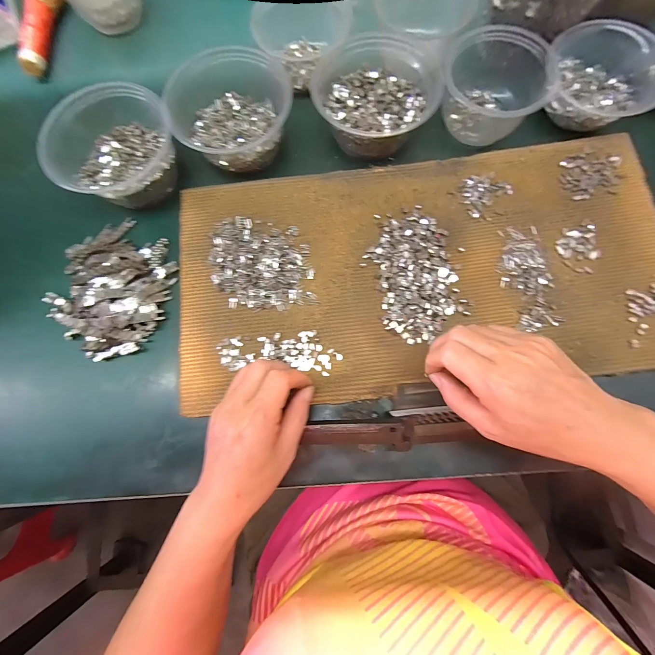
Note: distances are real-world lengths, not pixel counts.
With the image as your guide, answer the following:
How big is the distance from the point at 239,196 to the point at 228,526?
33.0 cm

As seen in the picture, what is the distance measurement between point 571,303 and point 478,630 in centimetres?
29.2

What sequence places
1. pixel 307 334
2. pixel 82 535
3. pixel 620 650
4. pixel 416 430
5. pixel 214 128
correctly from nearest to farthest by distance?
1. pixel 620 650
2. pixel 416 430
3. pixel 307 334
4. pixel 214 128
5. pixel 82 535

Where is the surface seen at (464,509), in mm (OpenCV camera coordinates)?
(143, 190, 298)

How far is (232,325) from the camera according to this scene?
0.307m

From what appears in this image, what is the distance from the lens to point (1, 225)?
1.189 ft

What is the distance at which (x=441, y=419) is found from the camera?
26.5 centimetres

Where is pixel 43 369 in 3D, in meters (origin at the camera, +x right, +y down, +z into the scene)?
(-0.344, 0.051, 0.344)

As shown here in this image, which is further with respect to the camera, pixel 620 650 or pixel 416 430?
pixel 416 430

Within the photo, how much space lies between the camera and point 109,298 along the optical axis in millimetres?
295

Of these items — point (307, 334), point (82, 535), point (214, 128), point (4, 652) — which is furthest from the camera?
point (82, 535)

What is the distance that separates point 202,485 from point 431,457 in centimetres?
20.8

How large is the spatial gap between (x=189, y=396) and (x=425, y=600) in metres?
0.253

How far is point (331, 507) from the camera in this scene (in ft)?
1.060

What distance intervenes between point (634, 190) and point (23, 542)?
152.6 cm

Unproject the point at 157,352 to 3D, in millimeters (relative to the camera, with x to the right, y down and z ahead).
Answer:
(-189, 28, 317)

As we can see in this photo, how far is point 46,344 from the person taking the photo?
1.170 ft

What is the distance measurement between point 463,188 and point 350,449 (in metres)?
0.313

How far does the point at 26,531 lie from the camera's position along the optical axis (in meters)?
0.817

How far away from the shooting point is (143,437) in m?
0.294

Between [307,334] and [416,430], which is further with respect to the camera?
[307,334]

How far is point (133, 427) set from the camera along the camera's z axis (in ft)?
0.974
